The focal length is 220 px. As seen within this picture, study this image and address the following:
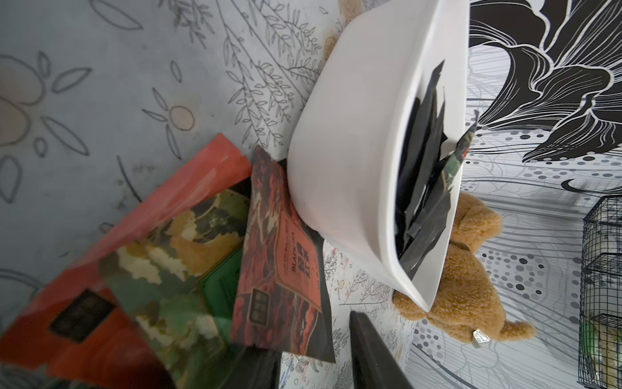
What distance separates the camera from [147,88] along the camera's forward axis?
7.3 centimetres

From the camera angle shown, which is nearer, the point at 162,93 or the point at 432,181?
the point at 162,93

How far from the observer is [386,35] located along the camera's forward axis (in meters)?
0.110

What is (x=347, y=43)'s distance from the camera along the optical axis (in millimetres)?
130

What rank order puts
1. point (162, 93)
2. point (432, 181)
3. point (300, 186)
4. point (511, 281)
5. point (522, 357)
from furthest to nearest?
point (511, 281), point (522, 357), point (432, 181), point (300, 186), point (162, 93)

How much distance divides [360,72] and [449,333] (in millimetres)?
413

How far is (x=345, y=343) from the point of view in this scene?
23.9cm

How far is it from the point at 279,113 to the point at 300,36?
0.041m

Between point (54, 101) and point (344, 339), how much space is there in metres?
0.263

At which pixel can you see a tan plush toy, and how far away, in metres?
[473, 271], 0.350 metres

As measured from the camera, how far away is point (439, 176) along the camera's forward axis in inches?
5.83

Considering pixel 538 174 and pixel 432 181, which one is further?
pixel 538 174

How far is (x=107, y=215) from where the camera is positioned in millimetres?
70

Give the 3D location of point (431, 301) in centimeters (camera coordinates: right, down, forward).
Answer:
(12.6, 10.5, 23.3)

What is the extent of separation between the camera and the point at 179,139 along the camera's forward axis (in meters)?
0.082

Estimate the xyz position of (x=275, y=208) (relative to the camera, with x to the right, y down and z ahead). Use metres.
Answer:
(-0.017, 0.006, 0.110)

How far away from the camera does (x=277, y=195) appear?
0.373 ft

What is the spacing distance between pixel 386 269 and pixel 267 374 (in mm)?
58
